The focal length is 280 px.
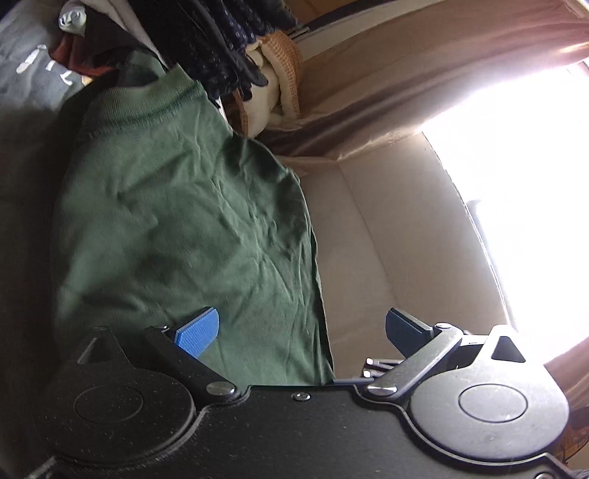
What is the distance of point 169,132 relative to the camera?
141 millimetres

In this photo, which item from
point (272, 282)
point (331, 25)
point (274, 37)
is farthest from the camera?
point (331, 25)

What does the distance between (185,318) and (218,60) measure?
34.4cm

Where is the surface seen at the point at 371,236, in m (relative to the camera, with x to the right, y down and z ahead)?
(0.286, -0.030, 1.078)

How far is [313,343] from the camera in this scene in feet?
0.742

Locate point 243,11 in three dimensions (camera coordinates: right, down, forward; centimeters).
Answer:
(-7.1, -29.3, 24.9)

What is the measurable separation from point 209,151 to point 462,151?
1121mm

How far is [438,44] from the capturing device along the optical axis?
84.5 cm

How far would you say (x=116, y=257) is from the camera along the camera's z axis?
0.322 feet

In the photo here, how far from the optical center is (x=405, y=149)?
101.0cm

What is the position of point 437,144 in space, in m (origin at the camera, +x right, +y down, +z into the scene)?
(0.567, -0.412, 0.987)

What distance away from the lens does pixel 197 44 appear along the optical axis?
0.263m

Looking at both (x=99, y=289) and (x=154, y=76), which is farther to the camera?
(x=154, y=76)

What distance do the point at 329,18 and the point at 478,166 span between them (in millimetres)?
1179

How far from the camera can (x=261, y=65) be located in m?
0.855

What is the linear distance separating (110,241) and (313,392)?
99mm

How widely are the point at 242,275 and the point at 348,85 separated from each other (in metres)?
1.097

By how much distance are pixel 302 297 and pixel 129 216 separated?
0.529 ft

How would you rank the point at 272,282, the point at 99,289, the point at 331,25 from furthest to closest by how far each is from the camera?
the point at 331,25, the point at 272,282, the point at 99,289

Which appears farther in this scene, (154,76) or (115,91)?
(154,76)

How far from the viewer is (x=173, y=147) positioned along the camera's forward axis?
0.144 metres

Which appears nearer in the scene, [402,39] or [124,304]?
[124,304]

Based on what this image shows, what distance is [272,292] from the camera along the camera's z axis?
19.7 centimetres
